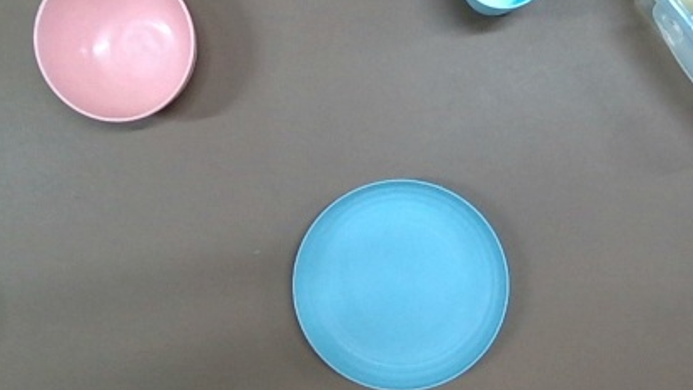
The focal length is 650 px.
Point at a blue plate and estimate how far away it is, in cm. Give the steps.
Pixel: (401, 269)
Opposite edges: (293, 285), (508, 285)
Size in the image = 508 - 293 = 215 px
Physical size ≈ 20.3 cm
Distance from the camera = focal length * physical size / size in the image = 650 * 20.3 / 215 = 61.4 cm
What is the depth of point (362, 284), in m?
0.622
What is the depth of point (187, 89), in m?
0.607
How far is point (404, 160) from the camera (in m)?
0.615
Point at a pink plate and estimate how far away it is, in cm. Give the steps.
Pixel: (113, 27)
Opposite edges: (44, 75), (183, 5)
Size in the image = sqrt((183 - 44)^2 + (75 - 5)^2) = 156 px
Physical size ≈ 13.4 cm
Distance from the camera = focal length * physical size / size in the image = 650 * 13.4 / 156 = 55.8 cm
